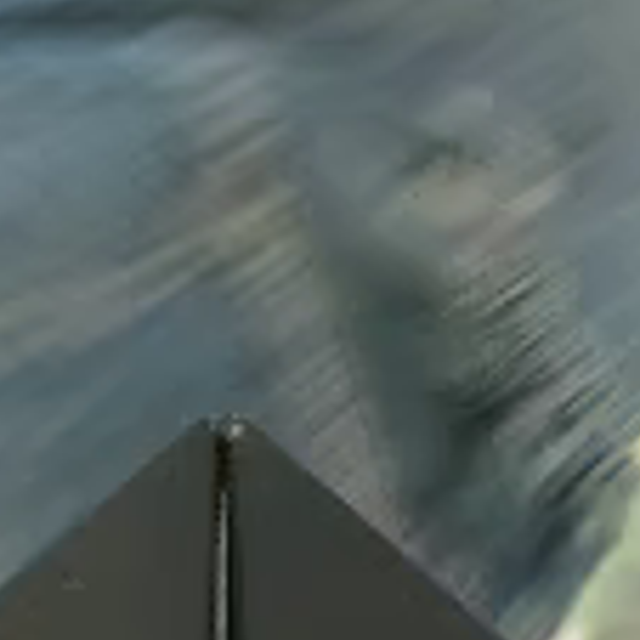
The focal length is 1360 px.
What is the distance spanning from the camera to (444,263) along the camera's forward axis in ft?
1.569

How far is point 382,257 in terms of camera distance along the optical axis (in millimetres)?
457

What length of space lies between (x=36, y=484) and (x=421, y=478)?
155 millimetres

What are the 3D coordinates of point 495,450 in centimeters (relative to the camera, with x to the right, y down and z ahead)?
(6.3, 4.7, 50.2)

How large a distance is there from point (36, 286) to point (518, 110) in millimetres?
217

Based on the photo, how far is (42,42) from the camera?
365 millimetres

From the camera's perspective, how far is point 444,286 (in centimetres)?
47.9

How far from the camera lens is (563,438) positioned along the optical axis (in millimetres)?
530

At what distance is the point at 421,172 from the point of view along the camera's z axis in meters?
0.470

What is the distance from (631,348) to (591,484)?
0.188 feet

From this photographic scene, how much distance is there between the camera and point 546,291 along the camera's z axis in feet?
1.703

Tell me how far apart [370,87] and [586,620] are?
0.230 metres

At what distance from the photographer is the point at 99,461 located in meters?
0.379

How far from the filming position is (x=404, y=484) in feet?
1.535

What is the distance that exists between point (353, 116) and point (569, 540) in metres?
0.194

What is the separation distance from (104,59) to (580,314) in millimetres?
234

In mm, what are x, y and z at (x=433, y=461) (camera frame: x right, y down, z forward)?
(39, 49, 479)

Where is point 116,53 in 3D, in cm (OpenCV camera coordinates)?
(-5.8, -7.6, 38.2)
